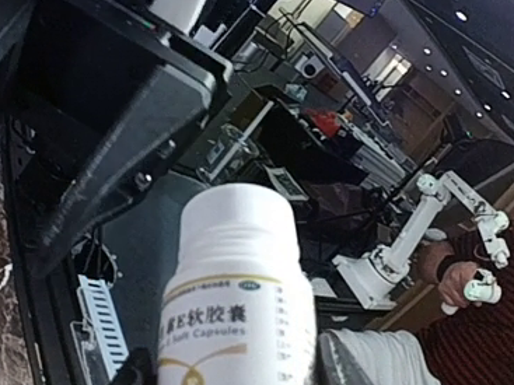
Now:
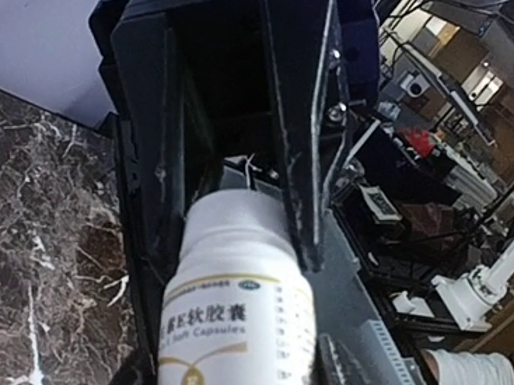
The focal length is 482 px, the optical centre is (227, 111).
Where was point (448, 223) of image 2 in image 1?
[356, 202]
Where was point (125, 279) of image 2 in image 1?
[8, 267]
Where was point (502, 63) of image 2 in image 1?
[410, 46]
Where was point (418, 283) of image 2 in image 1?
[319, 263]
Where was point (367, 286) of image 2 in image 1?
hidden
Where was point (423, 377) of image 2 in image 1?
hidden
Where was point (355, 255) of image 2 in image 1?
hidden
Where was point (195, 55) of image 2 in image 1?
moved
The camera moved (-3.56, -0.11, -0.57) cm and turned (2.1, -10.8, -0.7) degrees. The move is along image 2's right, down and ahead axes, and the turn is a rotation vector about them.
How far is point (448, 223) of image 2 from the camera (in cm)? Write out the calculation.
Match in image 1: (356, 202)
Lens distortion: too large to triangulate
Depth ≈ 351.1 cm
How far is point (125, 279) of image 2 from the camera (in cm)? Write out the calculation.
Match in image 1: (8, 267)
Lens distortion: too large to triangulate
Depth ≈ 51.5 cm
